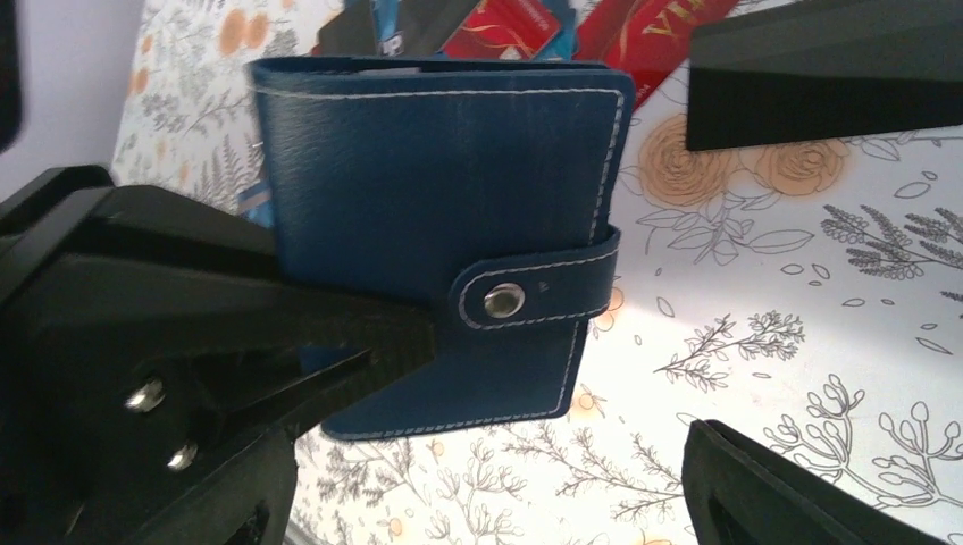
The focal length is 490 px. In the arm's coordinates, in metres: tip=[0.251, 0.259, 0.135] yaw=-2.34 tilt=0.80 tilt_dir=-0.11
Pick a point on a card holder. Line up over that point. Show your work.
Card holder: at (443, 159)
Spot straight below the gripper: (663, 399)
Offset right in the image ≈ -0.005 m
Offset up in the image ≈ 0.057 m
Image right, in the arm's axes = (cos(yaw), sin(yaw)) = (cos(-2.34), sin(-2.34)) = (-0.696, -0.718)
Image up, in the arm's axes = (-sin(yaw), cos(yaw)) = (0.718, -0.696)
Move = offset right × image right + offset up × image up = -0.005 × (-0.696, -0.718) + 0.057 × (0.718, -0.696) = (0.044, -0.036) m
Goal = tip + move = (0.251, 0.259) + (0.044, -0.036) = (0.295, 0.223) m
Length of the move = √(0.044² + (-0.036)²) = 0.057 m
Already lined up (within 0.02 m)? 0.057 ≥ 0.02, so no
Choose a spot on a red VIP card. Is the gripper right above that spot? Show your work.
Red VIP card: at (510, 27)
Spot straight below the gripper: (663, 399)
Offset right in the image ≈ -0.063 m
Offset up in the image ≈ 0.186 m
Image right, in the arm's axes = (cos(yaw), sin(yaw)) = (cos(-2.34), sin(-2.34)) = (-0.696, -0.718)
Image up, in the arm's axes = (-sin(yaw), cos(yaw)) = (0.718, -0.696)
Move = offset right × image right + offset up × image up = -0.063 × (-0.696, -0.718) + 0.186 × (0.718, -0.696) = (0.177, -0.084) m
Goal = tip + move = (0.251, 0.259) + (0.177, -0.084) = (0.428, 0.175) m
Length of the move = √(0.177² + (-0.084)²) = 0.196 m
Lined up (within 0.02 m)? 0.196 ≥ 0.02, so no
